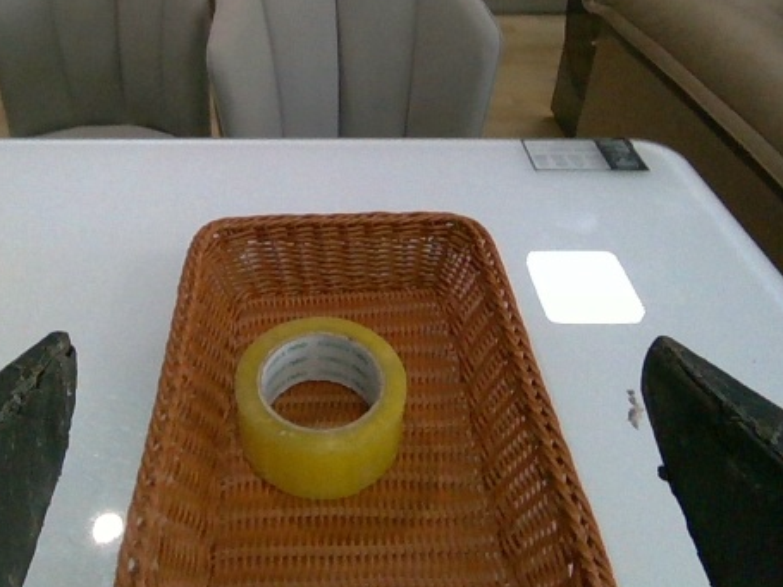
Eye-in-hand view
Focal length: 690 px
The end effector points straight at the basket near (477, 519) after shifting 9.9 centimeters right and 31.0 centimeters down.
The photo places the basket near (477, 519) at a depth of 42.0 centimeters.
The gripper's remaining advance to be level with the tape near (315, 463) is 19.8 centimeters.
Aligning the claw with the tape near (315, 463) in the tool frame takes 0.1 centimeters left and 27.0 centimeters down.
